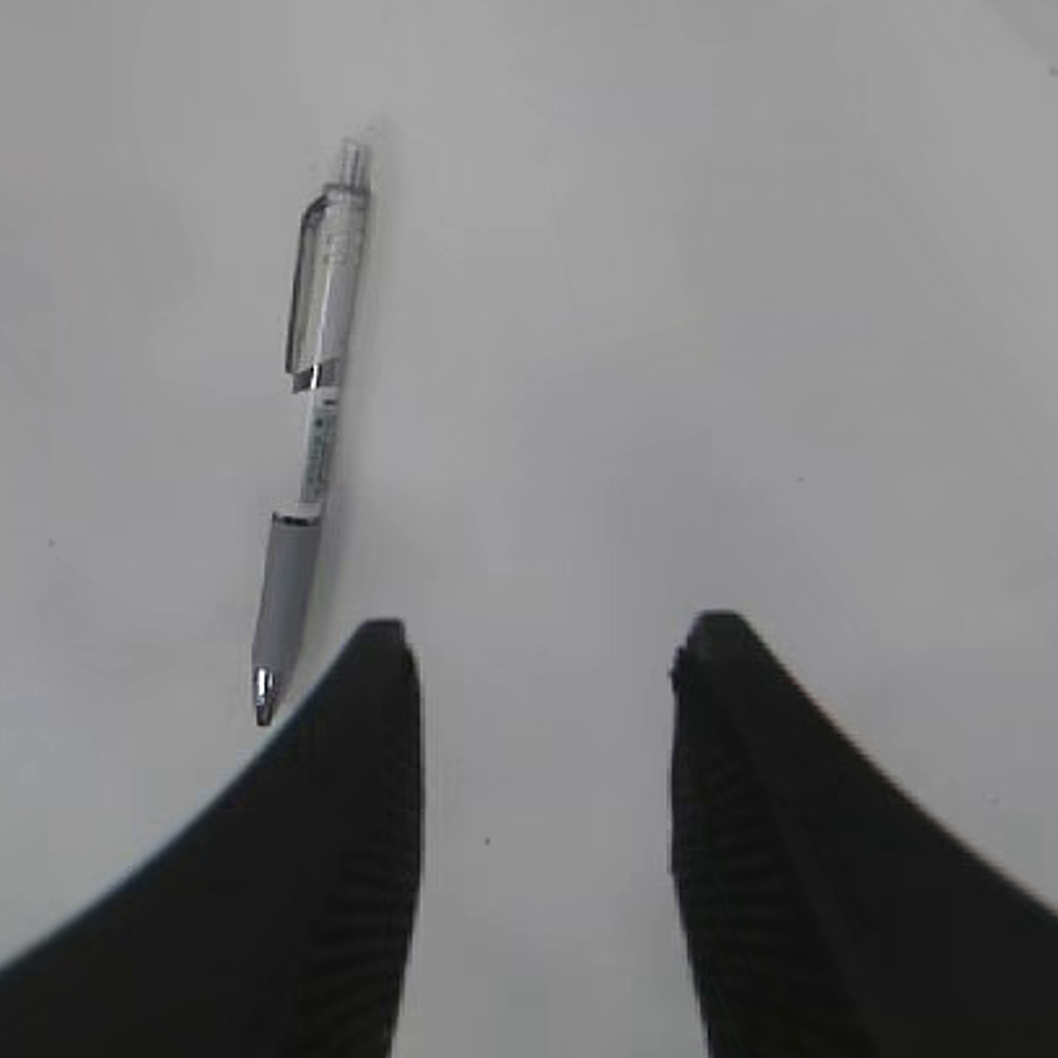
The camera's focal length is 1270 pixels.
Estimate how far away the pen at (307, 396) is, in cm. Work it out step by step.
Actual size ≈ 15.0 cm
Edge pixels: (259, 724), (346, 142)
Size in pixels = √((346 - 259)² + (724 - 142)²) = 588 px
Depth = focal length · actual size / size in pixels = 1270 · 15.0 / 588 = 32.4 cm
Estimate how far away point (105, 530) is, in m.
0.337
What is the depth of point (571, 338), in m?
0.315
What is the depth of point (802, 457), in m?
0.309
